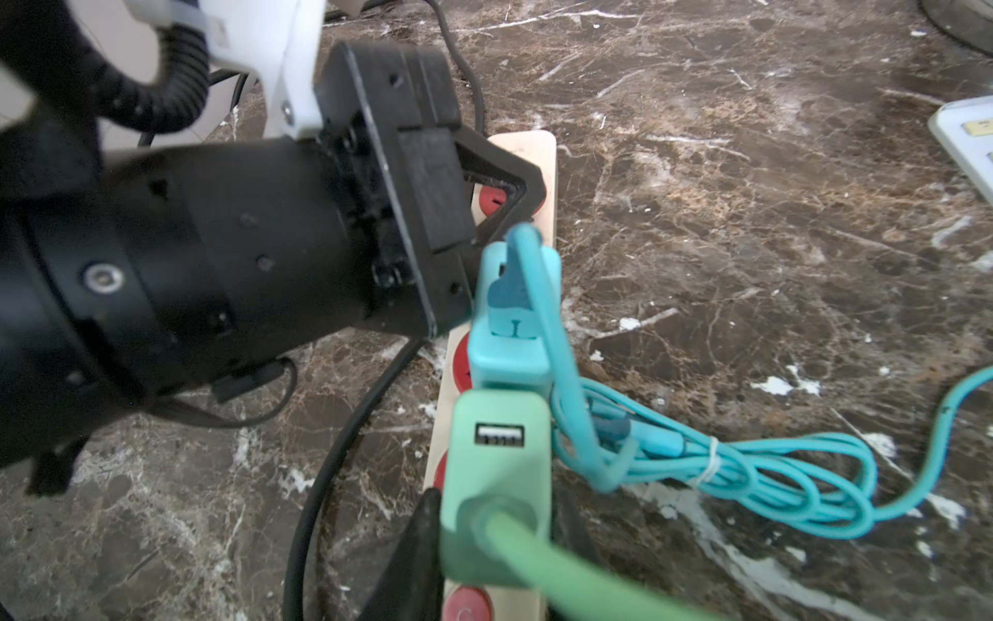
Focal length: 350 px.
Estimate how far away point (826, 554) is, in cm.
12.2
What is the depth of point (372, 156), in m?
0.08
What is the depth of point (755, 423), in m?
0.14
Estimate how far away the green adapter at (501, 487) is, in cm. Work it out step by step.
Real span ~ 2.4 cm
Opposite edges: (444, 485), (550, 490)
Apparent span = sqrt((550 - 444)**2 + (490 - 485)**2) = 106 px
Distance = focal length * real span / apparent span = 350 * 2.4 / 106 = 7.9 cm
